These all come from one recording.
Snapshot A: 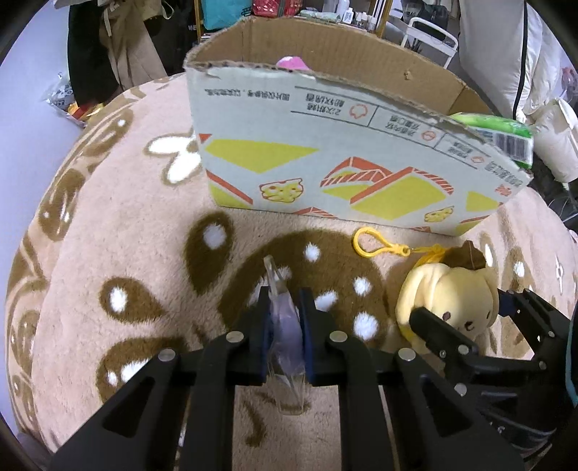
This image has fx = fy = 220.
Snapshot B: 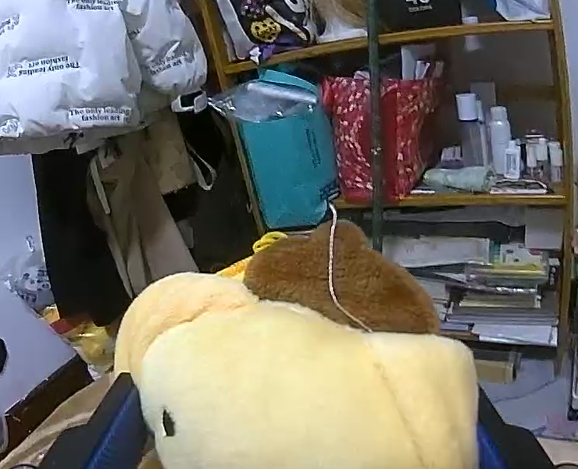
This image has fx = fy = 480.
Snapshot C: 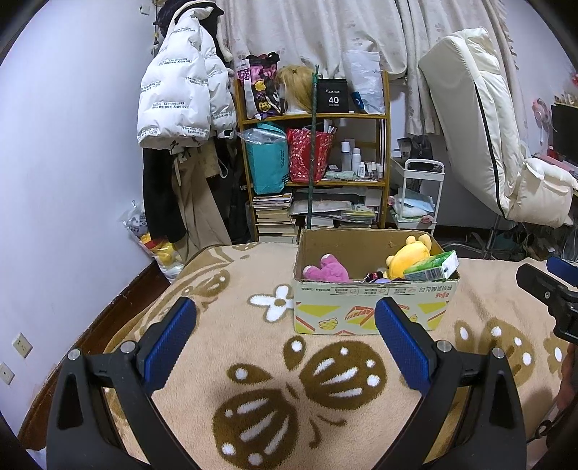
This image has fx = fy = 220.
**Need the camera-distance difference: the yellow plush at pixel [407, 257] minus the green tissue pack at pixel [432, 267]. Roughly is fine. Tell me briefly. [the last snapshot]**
About 8 centimeters further away.

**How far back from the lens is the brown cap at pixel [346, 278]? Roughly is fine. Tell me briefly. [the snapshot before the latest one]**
It's 11 centimeters away.

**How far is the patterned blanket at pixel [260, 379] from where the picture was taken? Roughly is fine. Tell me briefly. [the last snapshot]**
The camera is 26 centimeters from the patterned blanket at pixel [260, 379].

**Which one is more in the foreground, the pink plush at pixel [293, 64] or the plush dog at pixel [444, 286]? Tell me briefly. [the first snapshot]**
The plush dog.

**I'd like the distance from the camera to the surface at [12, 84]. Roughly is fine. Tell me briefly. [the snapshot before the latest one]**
Roughly 71 centimeters.

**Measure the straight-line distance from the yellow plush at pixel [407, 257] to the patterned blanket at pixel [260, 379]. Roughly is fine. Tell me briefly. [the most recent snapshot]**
roughly 30 centimeters

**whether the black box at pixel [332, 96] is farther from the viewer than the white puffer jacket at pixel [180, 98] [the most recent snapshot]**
Yes.

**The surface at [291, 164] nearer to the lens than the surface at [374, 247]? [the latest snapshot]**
No.

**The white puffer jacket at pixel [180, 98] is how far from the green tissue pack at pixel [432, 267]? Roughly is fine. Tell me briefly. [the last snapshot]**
Somewhere around 86 centimeters.

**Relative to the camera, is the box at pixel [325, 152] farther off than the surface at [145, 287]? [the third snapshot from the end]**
No.

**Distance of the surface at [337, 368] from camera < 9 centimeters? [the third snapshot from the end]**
Yes.

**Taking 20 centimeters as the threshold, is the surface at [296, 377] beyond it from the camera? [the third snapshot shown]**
Yes.

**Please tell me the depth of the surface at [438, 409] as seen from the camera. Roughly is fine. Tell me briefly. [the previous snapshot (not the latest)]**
8 centimeters.

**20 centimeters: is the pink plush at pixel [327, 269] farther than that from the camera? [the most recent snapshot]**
Yes.

